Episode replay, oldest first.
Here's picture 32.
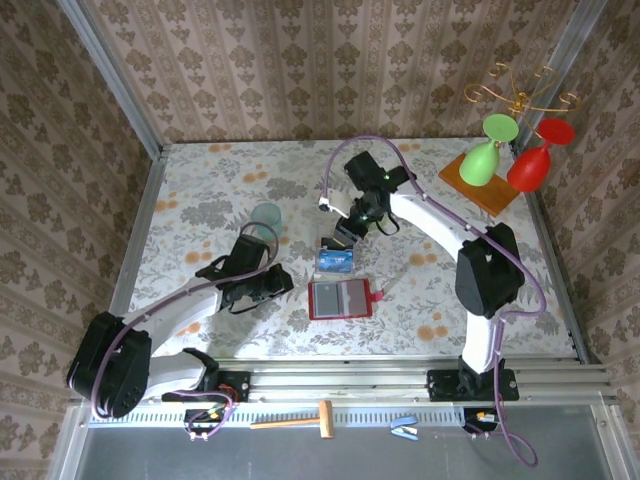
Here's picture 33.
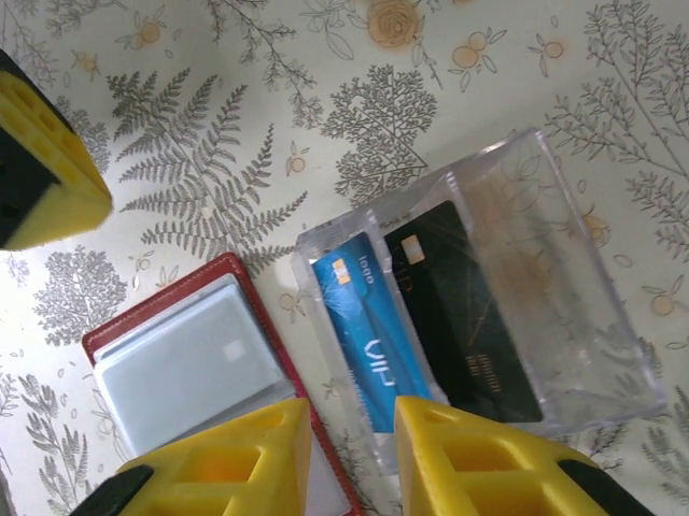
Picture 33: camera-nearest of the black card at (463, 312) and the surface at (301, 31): the black card at (463, 312)
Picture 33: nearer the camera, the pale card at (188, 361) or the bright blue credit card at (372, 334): the bright blue credit card
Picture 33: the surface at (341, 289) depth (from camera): 7.5 in
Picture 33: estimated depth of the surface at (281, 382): 8.3 in
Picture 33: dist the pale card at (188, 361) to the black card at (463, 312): 5.6 in
